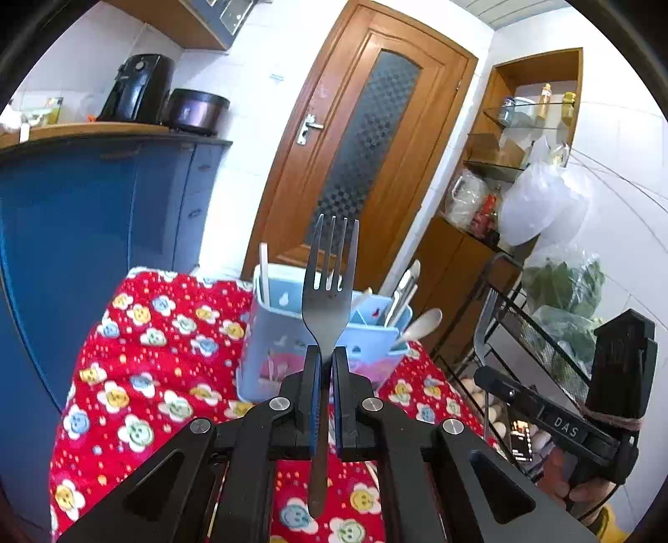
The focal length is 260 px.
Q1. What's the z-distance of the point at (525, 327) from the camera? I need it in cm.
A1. Estimated at 39.1 cm.

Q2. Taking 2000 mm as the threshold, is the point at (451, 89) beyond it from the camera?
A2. no

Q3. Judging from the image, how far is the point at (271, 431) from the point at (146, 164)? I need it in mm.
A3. That's roughly 805 mm.

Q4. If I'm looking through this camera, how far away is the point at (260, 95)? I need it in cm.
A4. About 105.8 cm from the camera.

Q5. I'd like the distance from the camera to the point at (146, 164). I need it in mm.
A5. I'd say 545 mm.

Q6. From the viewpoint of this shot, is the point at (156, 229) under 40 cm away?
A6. no

